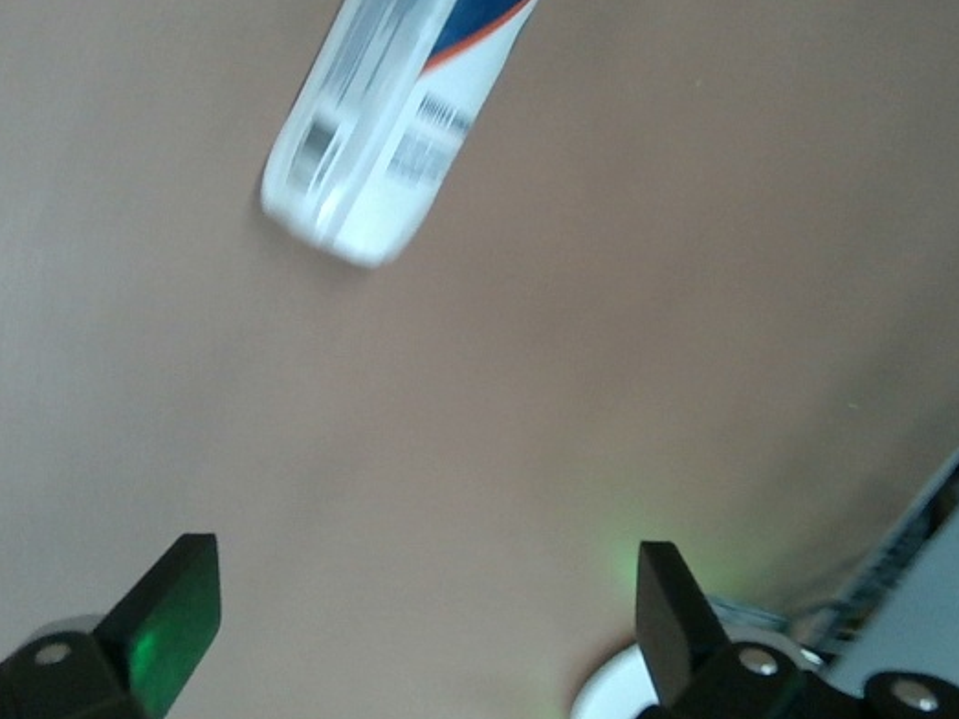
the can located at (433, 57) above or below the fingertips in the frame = above
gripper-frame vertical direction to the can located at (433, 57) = up
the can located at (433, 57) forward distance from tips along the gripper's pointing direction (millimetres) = 133
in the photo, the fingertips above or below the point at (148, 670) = above
